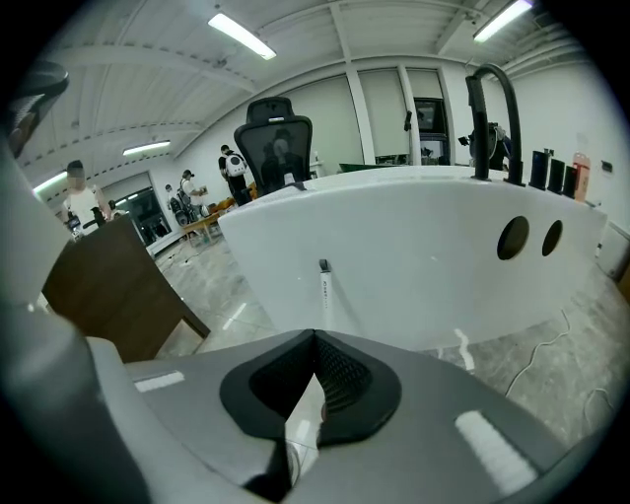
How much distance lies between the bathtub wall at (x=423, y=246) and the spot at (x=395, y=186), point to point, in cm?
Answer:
Straight line: 11.8 cm.
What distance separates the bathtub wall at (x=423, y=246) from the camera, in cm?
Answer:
Roughly 23.2 cm.
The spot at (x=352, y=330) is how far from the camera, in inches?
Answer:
I'd say 15.7 in.
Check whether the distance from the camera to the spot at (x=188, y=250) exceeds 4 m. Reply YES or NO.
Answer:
NO
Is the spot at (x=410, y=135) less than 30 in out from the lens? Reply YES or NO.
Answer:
NO
